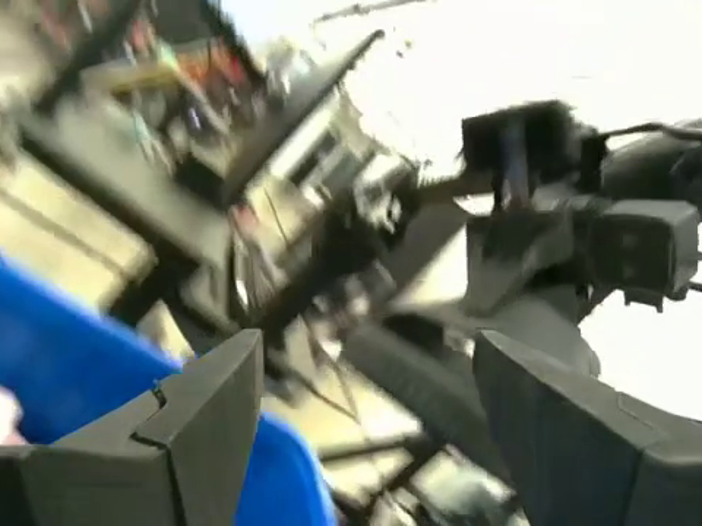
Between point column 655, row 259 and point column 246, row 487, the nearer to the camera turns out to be point column 655, row 259.
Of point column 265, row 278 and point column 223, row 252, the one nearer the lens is point column 223, row 252.
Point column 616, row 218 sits 28.4 centimetres from the camera.
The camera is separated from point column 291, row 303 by 59.6 centimetres.
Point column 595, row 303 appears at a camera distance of 30.2 centimetres.
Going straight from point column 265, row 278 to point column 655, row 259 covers 109.4 centimetres.
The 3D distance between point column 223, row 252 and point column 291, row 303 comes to 44.4 centimetres.
